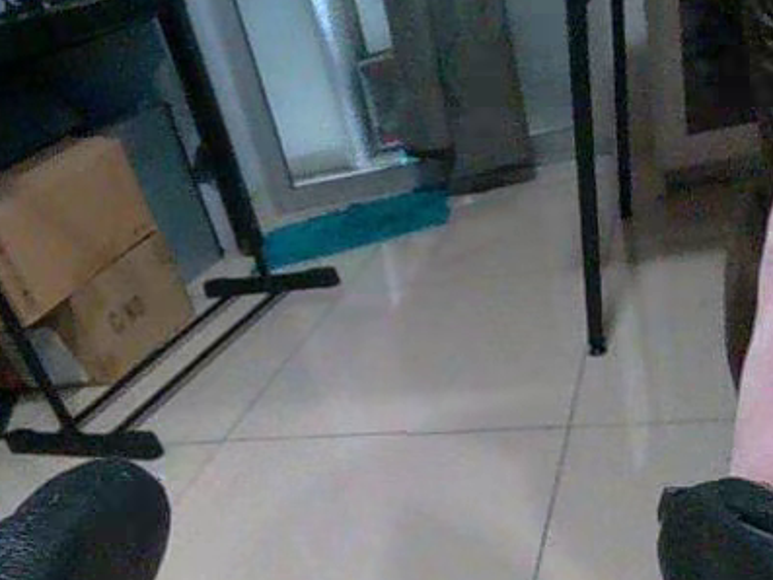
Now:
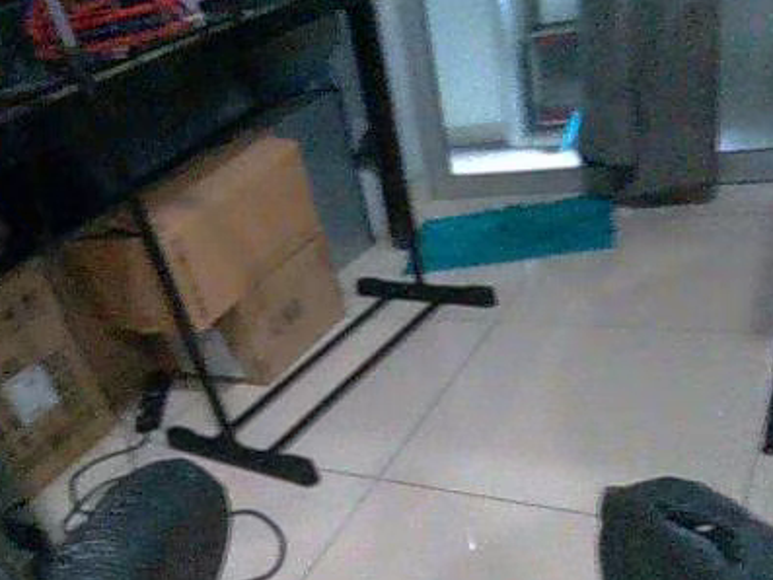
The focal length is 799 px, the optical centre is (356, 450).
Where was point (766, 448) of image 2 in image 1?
[592, 351]
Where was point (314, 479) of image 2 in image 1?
[158, 452]
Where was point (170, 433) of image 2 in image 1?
[8, 437]
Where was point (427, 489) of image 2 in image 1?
[274, 441]
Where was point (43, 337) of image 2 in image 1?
out of view
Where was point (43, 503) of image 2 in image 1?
out of view
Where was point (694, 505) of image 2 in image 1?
on the gripper
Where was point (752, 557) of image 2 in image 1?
on the gripper
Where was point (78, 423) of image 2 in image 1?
out of view
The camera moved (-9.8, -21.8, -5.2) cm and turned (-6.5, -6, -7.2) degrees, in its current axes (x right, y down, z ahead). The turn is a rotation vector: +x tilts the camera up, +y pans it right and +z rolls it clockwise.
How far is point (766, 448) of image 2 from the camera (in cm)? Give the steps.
Match in image 1: (592, 351)
Lens distortion: small
With the camera's turn undone = (592, 351) rotated by (6.5, 6, 7.2) degrees = (709, 290)
Disparity in y = 290 - 448 = -158 px
Pixels from centre = 290 - 450 = -160 px
Depth = (focal length · move down - pixels from centre · move ahead) / disparity = (799 · (-21.8) - (-160) · (-5.2)) / (-158) = (-17418.2 - 832) / (-158) = -18250.2 / (-158) = 115.5 cm
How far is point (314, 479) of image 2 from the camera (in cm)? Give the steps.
Match in image 1: (158, 452)
Lens distortion: small
With the camera's turn undone = (158, 452) rotated by (6.5, 6, 7.2) degrees = (251, 343)
Disparity in y = 343 - 479 = -136 px
Pixels from centre = 343 - 450 = -107 px
Depth = (focal length · move down - pixels from centre · move ahead) / disparity = (799 · (-21.8) - (-107) · (-5.2)) / (-136) = (-17418.2 - 556.4) / (-136) = -17974.6 / (-136) = 132.2 cm
